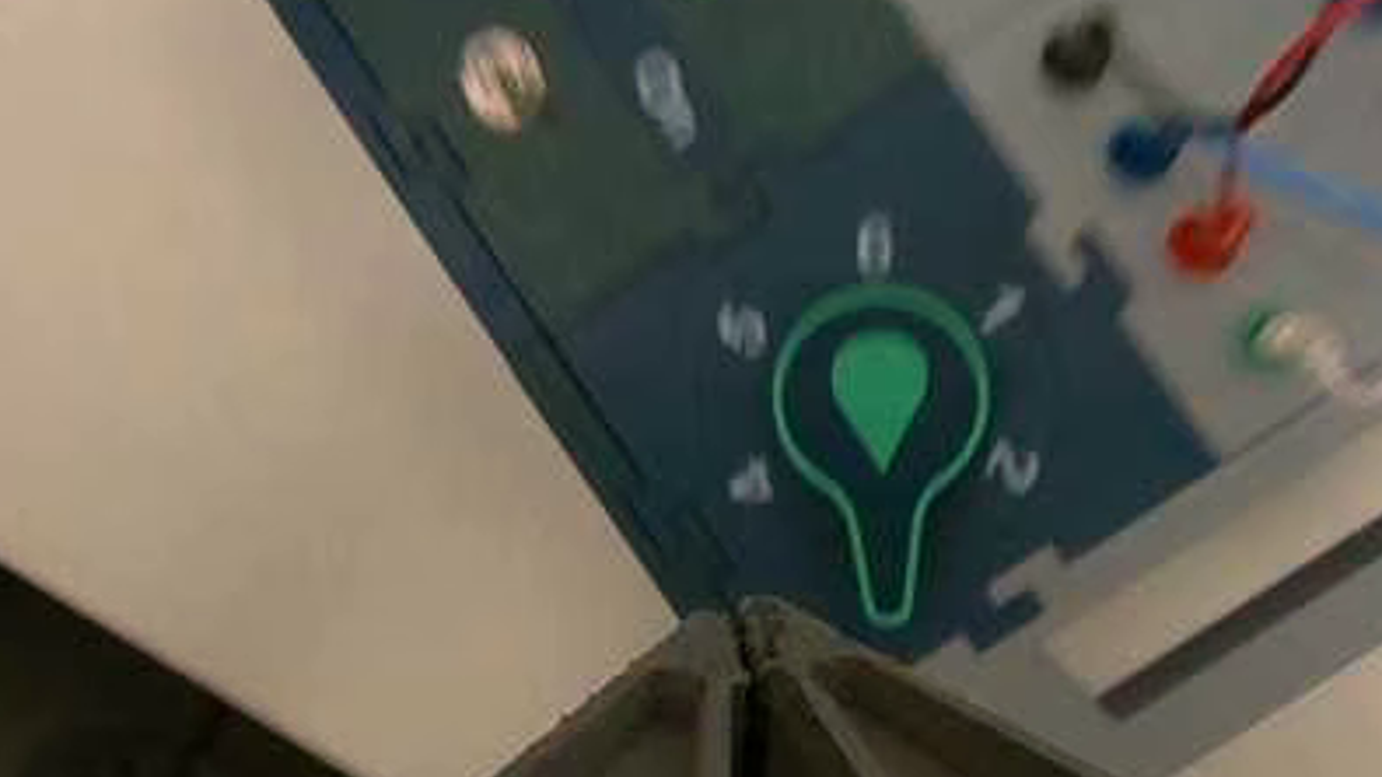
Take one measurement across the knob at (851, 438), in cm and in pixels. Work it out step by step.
Physical span: about 3.9 cm
Edges: (771, 406), (959, 482)
Apparent span = sqrt((959 - 771)^2 + (482 - 406)^2) = 203 px
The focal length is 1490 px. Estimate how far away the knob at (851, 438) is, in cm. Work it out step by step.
Distance from the camera = focal length * physical span / apparent span = 1490 * 3.9 / 203 = 28.6 cm
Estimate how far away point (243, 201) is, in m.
0.41
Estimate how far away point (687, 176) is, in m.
0.31
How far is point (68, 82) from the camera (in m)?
0.42
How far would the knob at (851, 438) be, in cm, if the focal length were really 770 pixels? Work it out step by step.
Distance from the camera = focal length * physical span / apparent span = 770 * 3.9 / 203 = 14.8 cm
